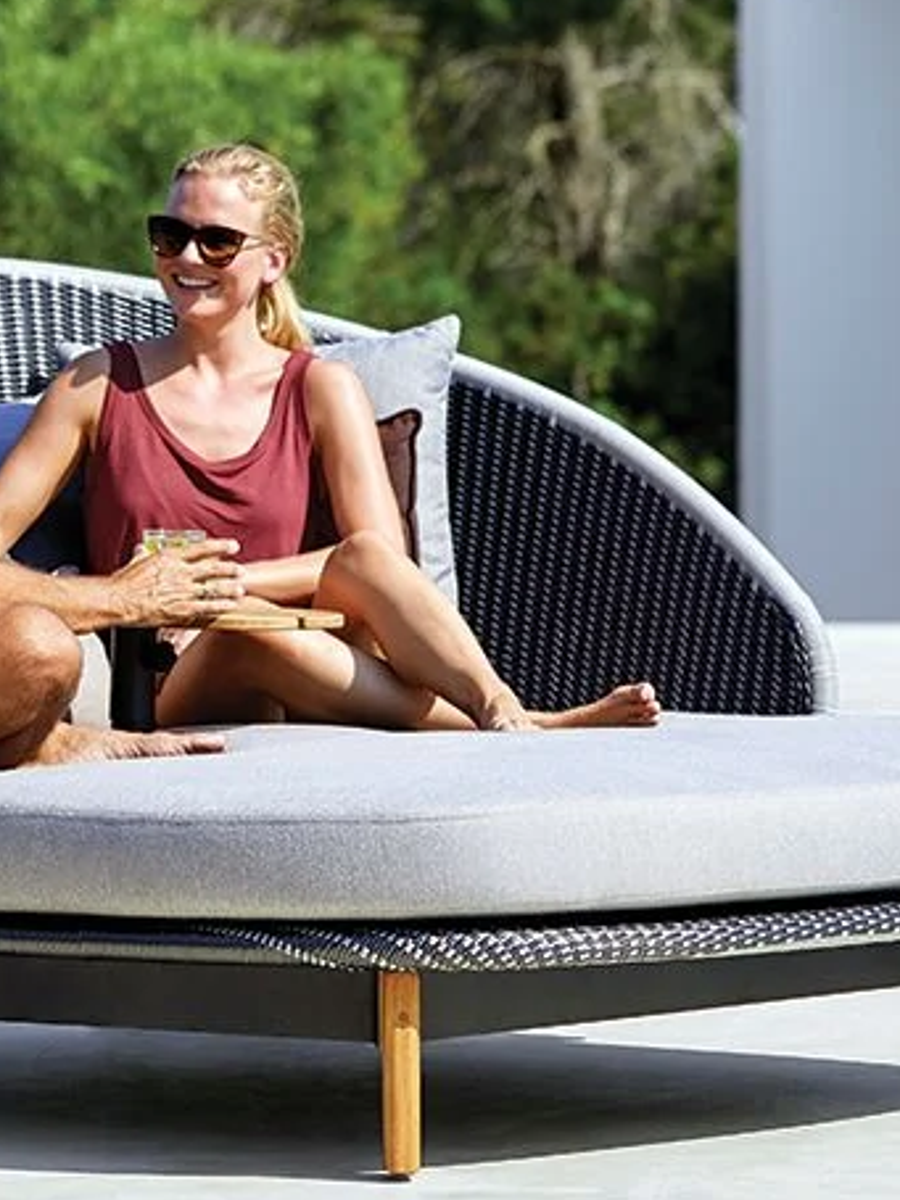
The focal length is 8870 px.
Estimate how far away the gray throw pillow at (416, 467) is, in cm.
1206.3
